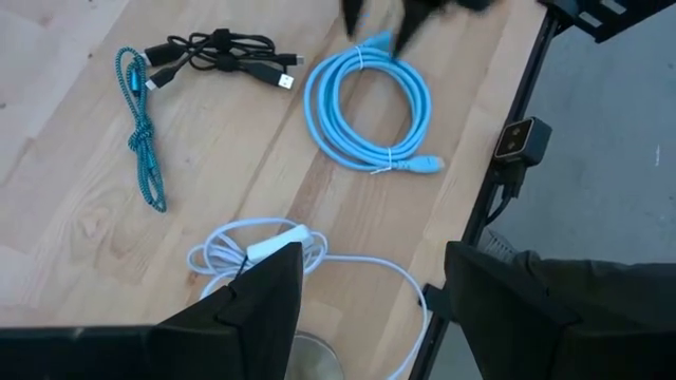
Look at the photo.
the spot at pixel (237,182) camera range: 33.8 centimeters
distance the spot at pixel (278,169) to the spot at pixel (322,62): 12.2 centimeters
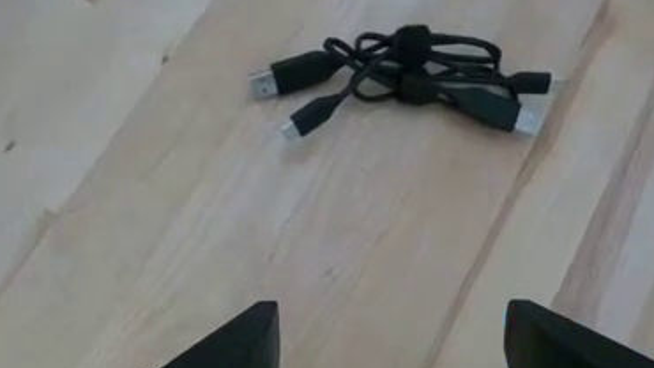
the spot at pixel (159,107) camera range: 29.0 centimeters
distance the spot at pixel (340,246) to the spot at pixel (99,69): 14.9 centimeters
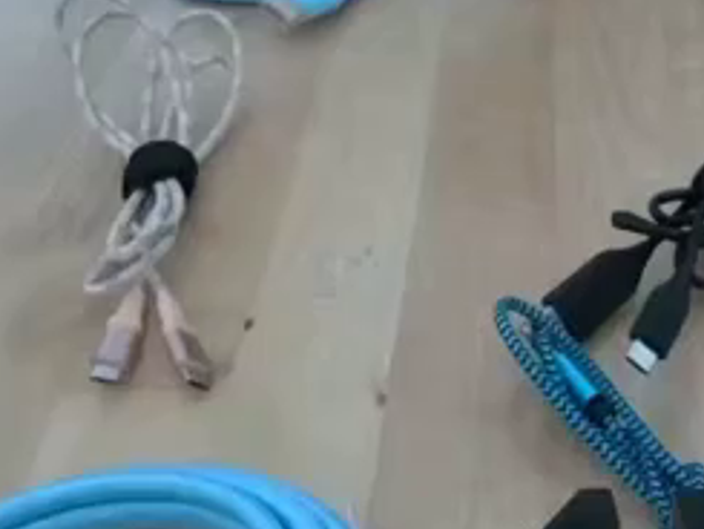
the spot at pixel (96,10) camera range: 47.7 centimeters
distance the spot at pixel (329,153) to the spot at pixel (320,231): 4.5 centimeters
